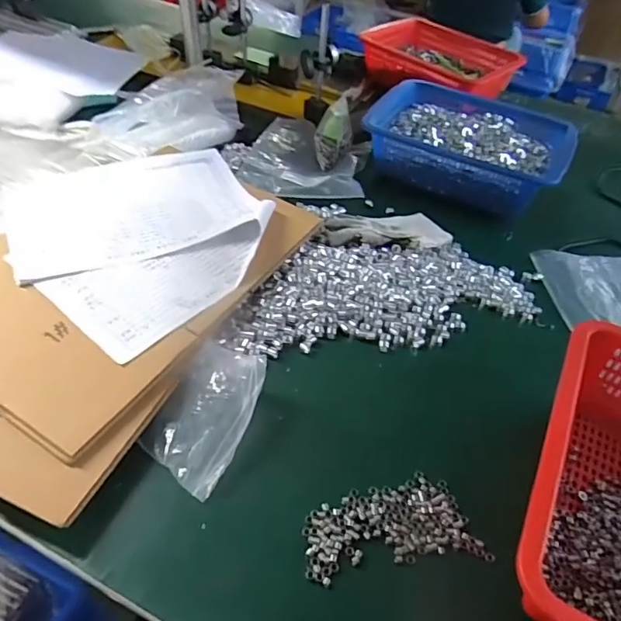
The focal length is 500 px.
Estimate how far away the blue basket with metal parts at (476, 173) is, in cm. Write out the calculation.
Opposite edges: (365, 116), (562, 178)
Physical size ≈ 35.4 cm
Size in pixels = sqrt((562 - 365)^2 + (178 - 116)^2) = 207 px
Depth = focal length * physical size / size in pixels = 500 * 35.4 / 207 = 85.5 cm
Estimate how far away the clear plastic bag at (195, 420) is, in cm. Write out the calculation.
Opposite edges: (263, 356), (176, 481)
Physical size ≈ 14.6 cm
Size in pixels = sqrt((263 - 176)^2 + (481 - 356)^2) = 152 px
Depth = focal length * physical size / size in pixels = 500 * 14.6 / 152 = 48.0 cm
